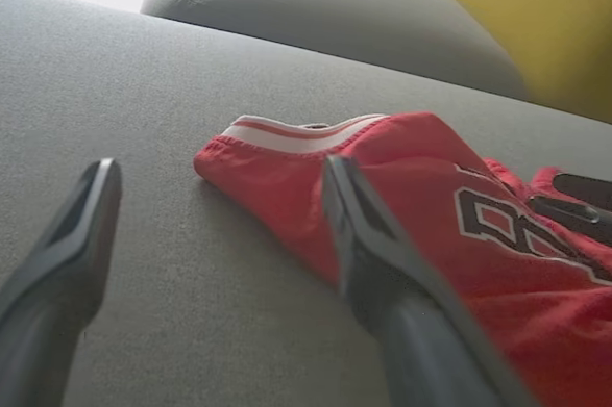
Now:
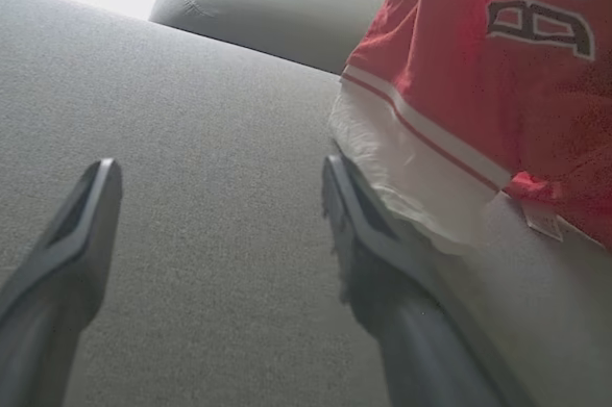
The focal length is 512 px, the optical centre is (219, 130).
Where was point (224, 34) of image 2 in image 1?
[217, 22]
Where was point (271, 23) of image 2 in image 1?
[264, 7]
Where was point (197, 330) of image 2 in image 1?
[202, 327]
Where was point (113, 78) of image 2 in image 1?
[103, 73]
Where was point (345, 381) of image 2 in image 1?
[358, 370]
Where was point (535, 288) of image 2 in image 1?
hidden
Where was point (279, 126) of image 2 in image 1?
[277, 112]
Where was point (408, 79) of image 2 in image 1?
moved
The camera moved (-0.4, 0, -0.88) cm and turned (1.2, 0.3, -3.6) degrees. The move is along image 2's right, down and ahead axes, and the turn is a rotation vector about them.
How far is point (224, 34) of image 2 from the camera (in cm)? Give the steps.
Same point in image 1: (217, 22)
Lens distortion: small
With the camera's turn undone = (217, 22) rotated by (-1.2, -0.3, 3.6) degrees = (221, 33)
Disparity in x = 221 - 224 = -3 px, too small to triangulate
Depth by eye ≈ 67.5 cm
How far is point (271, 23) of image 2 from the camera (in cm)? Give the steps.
Same point in image 1: (264, 7)
Lens distortion: small
With the camera's turn undone = (264, 7) rotated by (-1.2, -0.3, 3.6) degrees = (268, 21)
Disparity in x = 268 - 271 = -3 px, too small to triangulate
Depth by eye ≈ 68.4 cm
